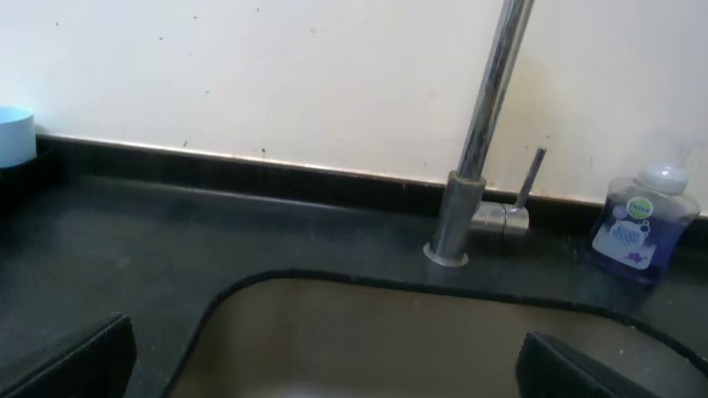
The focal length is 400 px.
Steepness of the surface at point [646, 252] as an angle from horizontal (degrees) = 82
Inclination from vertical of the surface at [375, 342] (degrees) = 19
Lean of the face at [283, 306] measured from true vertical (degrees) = 36
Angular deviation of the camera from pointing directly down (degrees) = 64
